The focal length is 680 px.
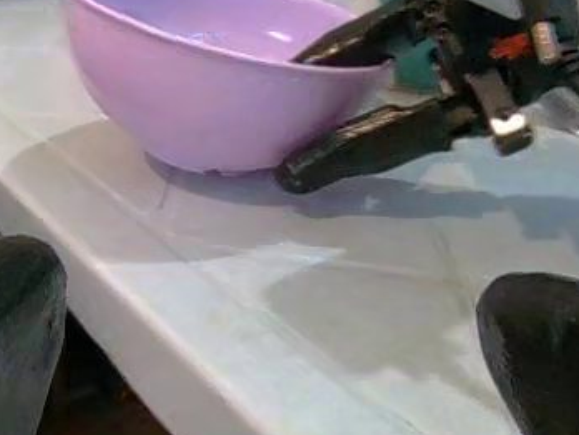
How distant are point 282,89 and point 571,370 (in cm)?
16.8

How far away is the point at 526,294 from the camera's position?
3.75 inches

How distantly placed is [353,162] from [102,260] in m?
0.100

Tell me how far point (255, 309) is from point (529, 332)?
142 mm

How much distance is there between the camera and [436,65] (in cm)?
25.1

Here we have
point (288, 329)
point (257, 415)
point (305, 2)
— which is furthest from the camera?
point (305, 2)

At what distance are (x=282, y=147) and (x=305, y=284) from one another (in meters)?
0.054

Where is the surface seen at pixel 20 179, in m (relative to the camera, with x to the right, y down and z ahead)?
(-0.122, -0.018, 0.298)

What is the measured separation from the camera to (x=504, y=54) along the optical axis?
22.5 centimetres

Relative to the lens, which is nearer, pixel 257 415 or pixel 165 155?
pixel 257 415

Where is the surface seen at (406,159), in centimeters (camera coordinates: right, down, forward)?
(4.3, -2.1, 25.3)

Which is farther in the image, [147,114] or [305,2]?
[305,2]

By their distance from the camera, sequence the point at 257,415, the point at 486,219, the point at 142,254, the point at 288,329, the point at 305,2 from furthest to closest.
the point at 305,2 > the point at 486,219 > the point at 142,254 > the point at 288,329 > the point at 257,415

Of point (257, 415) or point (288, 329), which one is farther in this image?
point (288, 329)

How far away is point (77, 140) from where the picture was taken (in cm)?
33.3

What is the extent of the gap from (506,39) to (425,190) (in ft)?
0.292

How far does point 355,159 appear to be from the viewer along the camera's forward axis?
0.829 feet

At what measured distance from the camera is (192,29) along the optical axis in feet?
1.105

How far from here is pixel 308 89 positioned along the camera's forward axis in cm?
23.6

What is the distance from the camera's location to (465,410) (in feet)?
0.625

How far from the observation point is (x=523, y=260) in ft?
0.847

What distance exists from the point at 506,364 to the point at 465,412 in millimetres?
100

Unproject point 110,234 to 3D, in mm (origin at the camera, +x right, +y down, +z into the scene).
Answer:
(-71, 7, 261)
